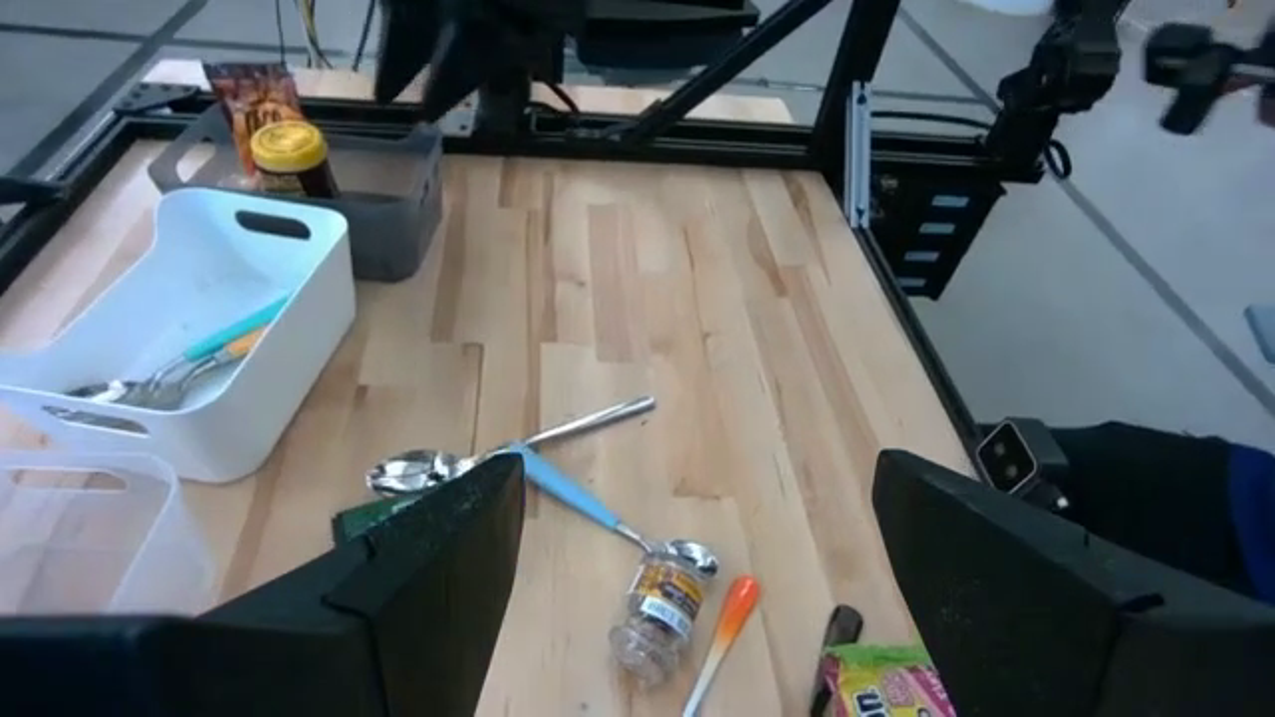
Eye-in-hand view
<question>Looking at the picture, what's the actual width of the can near (289, 146)? [mm] Tell me briefly.</question>
<answer>About 46 millimetres across.</answer>
<question>Which one is farther, camera-wise: the orange-handled spoon near (742, 598) or the ramen noodle packet near (883, 684)? Tell me briefly.</question>
<answer>The orange-handled spoon.</answer>
<question>How far is the can near (289, 146) from where the picture was taken? [mm] Tell me briefly.</question>
<answer>It's roughly 466 millimetres from the lens.</answer>
